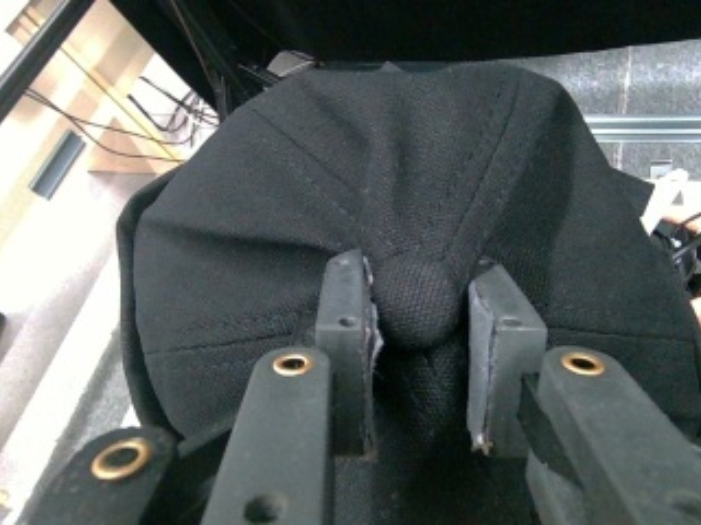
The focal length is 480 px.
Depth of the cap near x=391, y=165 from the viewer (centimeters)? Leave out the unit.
10
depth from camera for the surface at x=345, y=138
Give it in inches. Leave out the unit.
5
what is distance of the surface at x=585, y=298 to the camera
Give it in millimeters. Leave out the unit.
98
